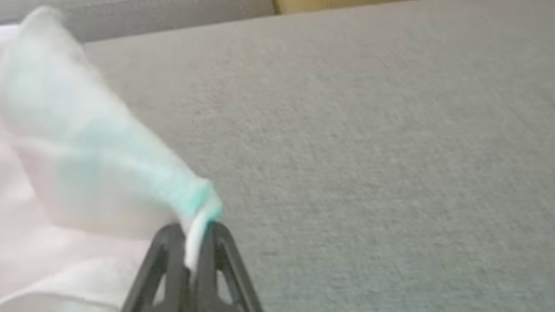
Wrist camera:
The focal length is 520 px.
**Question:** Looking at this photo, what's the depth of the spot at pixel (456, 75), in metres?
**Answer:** 0.280 m

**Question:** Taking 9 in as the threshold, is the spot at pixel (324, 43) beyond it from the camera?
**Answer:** yes

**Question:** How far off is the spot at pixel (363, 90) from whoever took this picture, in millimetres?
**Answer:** 269 mm

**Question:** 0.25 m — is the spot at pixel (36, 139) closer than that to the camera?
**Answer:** yes

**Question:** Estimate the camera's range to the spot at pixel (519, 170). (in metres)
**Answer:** 0.221 m

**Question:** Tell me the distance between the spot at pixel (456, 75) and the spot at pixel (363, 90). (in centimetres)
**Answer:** 4.8 cm

